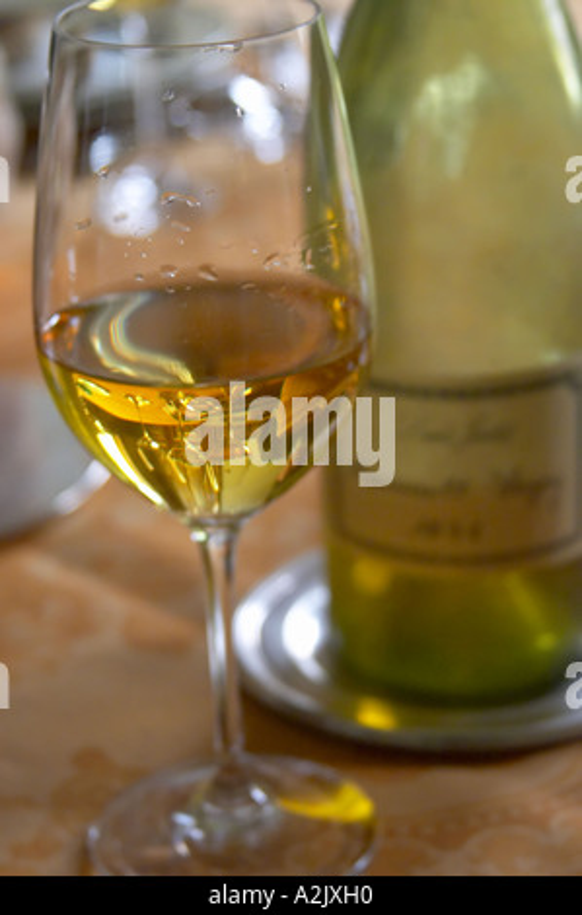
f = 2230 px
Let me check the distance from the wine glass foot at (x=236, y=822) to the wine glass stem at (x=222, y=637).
0.047 metres
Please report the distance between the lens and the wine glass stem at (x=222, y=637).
That's 0.561 metres.
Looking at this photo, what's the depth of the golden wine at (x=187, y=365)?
Maybe 0.515 metres.
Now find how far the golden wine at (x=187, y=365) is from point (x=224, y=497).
Approximately 0.034 metres.
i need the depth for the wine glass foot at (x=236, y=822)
About 0.562 metres.
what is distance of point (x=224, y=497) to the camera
I'd estimate 0.528 metres.
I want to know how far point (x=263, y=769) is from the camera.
Roughly 0.582 metres.
